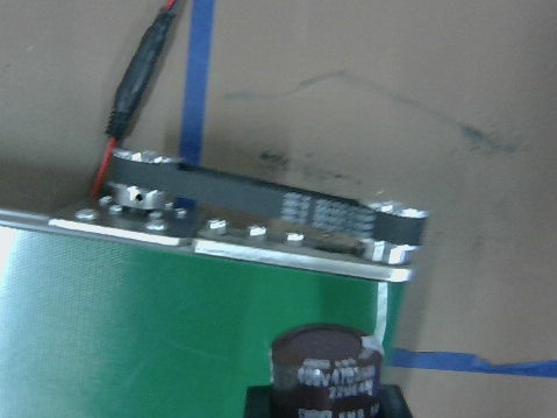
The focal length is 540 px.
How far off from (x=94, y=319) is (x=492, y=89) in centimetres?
19.8

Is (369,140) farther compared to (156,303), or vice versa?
(369,140)

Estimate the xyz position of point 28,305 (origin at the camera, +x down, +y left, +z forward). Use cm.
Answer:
(3.4, 8.8, 18.9)

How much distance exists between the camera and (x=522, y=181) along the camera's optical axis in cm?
25.6

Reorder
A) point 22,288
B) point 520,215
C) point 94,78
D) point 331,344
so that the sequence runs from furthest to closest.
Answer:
point 520,215 → point 94,78 → point 22,288 → point 331,344

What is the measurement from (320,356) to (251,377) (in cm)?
6.9

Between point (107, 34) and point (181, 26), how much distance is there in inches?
1.27

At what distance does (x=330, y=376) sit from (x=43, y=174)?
0.172m

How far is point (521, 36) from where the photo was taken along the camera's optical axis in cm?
24.5

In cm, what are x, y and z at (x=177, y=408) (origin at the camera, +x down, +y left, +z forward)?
(7.3, 3.7, 19.6)

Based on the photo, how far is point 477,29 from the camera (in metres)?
0.243

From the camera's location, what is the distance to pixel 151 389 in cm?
19.6

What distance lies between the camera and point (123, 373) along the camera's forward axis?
0.639 ft

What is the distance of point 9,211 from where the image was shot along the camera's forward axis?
0.603 ft

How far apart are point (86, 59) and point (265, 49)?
78 mm

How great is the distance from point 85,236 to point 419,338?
6.62 inches

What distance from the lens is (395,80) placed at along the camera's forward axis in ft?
0.803

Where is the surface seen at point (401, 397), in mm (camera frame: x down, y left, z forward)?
(52, -34, 147)

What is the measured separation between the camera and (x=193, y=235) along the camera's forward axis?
184mm

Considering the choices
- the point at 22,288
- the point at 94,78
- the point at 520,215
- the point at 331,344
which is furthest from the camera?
the point at 520,215

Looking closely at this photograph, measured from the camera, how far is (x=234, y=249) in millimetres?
182

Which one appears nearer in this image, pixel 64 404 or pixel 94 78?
pixel 64 404

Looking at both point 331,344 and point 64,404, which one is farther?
point 64,404
